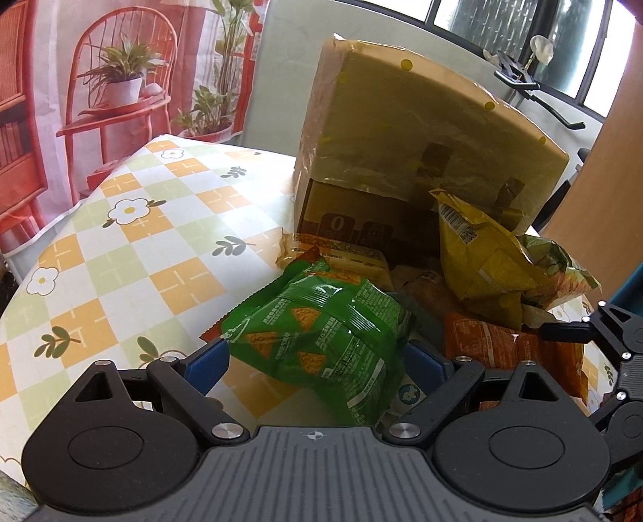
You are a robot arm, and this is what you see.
what depth is the flat orange snack bag located at (502, 345) at
Give it in mm. A rough figure will do. Write numbers in words. (Use "none" if it's out of view.) -> One hundred eighty-six millimetres
Any idea how far the tall cardboard box located at (402, 133) is from pixel (512, 51) in mm? A rough figure will do. Write numbers in words. (Use "none" if it's out of view.) -> One thousand eight hundred twenty millimetres
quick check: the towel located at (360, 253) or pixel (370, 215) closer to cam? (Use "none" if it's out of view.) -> none
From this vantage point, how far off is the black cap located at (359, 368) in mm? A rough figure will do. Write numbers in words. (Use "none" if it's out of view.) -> none
Along the viewing direction, how far away is pixel (196, 320) in mm? A rough figure will do. Write numbers in words. -> Two hundred eighteen millimetres
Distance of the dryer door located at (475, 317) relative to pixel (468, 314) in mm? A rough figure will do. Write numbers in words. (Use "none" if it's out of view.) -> none
The orange-yellow packet located at (350, 257) — depth in mm? A rough figure will do. Write numbers in words. (Use "none" if it's out of view.) -> Two hundred seventy-six millimetres
Locate a checked flower tablecloth with one point. (Use "none" if it's out of view.) -> (141, 241)
